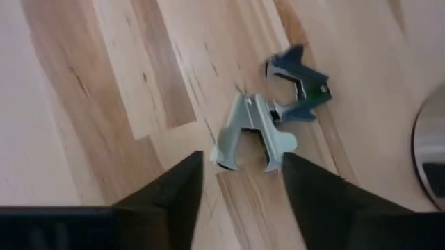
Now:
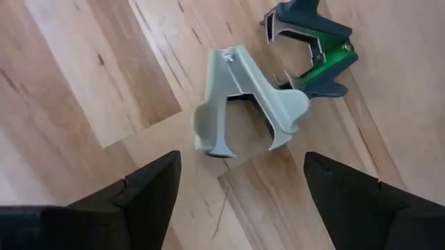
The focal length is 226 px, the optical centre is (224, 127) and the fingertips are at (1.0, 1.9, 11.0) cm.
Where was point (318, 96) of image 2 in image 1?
[298, 120]
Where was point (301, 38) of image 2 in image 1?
[289, 79]
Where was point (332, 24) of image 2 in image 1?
[312, 72]
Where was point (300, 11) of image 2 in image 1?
[289, 60]
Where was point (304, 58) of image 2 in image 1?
[290, 93]
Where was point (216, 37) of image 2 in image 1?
[228, 71]
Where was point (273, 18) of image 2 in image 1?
[269, 63]
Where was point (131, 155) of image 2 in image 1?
[154, 147]
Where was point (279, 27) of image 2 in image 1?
[273, 70]
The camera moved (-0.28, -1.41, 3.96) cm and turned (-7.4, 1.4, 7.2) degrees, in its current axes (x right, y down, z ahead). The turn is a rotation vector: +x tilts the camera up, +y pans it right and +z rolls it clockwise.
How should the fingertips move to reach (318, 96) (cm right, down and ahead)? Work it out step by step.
In image 1: (298, 120)
Lens distortion: small
Without the rotation = (298, 120) rotated by (7.4, -1.4, -7.2) degrees = (290, 82)
Parallax in x = 290 − 318 = -28 px
Pixels from centre = 290 − 224 = 66 px
Depth = (focal length × move right − pixels from centre × move ahead) ÷ parallax = (226 × (-0.28) − 66 × 3.96) ÷ (-28) = (-63.28 − 261.36) ÷ (-28) = -324.64 ÷ (-28) = 11.6 cm
Right of the camera = (x − centre x) × depth ÷ focal length = (318 − 224) × 11.6 ÷ 226 = 4.8 cm
Down from the camera = (y − centre y) × depth ÷ focal length = (96 − 127) × 11.6 ÷ 226 = -1.6 cm
Offset = (right, down, depth) − fingertips = (4.8, -1.6, 11.6) − (1.0, 1.9, 11.0) = (3.8, -3.5, 0.6) cm
Is that point where the fingertips would close? no
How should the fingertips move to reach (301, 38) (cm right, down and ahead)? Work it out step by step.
In image 1: (289, 79)
Lens distortion: small
Without the rotation = (289, 79) rotated by (7.4, -1.4, -7.2) degrees = (277, 40)
Parallax in x = 277 − 301 = -24 px
Pixels from centre = 277 − 224 = 53 px
Depth = (focal length × move right − pixels from centre × move ahead) ÷ parallax = (226 × (-0.28) − 53 × 3.96) ÷ (-24) = (-63.28 − 209.88) ÷ (-24) = -273.16 ÷ (-24) = 11.4 cm
Right of the camera = (x − centre x) × depth ÷ focal length = (301 − 224) × 11.4 ÷ 226 = 3.9 cm
Down from the camera = (y − centre y) × depth ÷ focal length = (38 − 127) × 11.4 ÷ 226 = -4.5 cm
Offset = (right, down, depth) − fingertips = (3.9, -4.5, 11.4) − (1.0, 1.9, 11.0) = (2.9, -6.4, 0.4) cm
Is that point where the fingertips would close? no
